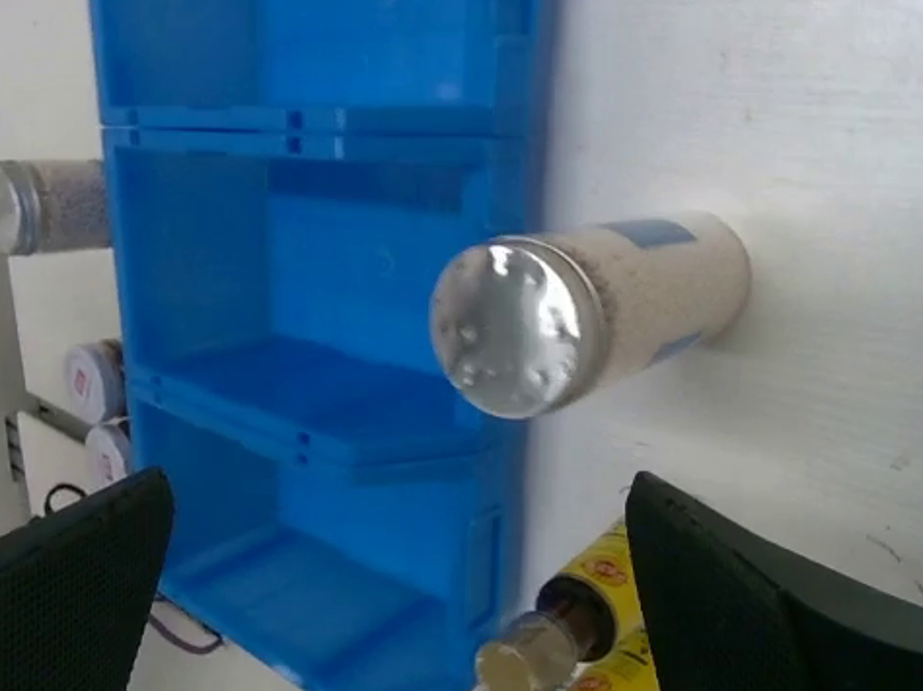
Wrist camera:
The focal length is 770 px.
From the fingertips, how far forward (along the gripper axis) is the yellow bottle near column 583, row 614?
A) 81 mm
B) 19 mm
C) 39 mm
C

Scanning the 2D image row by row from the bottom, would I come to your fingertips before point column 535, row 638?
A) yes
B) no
B

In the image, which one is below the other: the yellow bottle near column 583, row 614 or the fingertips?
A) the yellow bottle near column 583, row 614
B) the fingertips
A

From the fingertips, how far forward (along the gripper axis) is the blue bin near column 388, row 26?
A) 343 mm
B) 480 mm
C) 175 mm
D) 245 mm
A

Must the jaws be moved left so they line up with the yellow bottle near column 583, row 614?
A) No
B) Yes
A

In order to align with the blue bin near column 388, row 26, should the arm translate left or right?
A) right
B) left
B

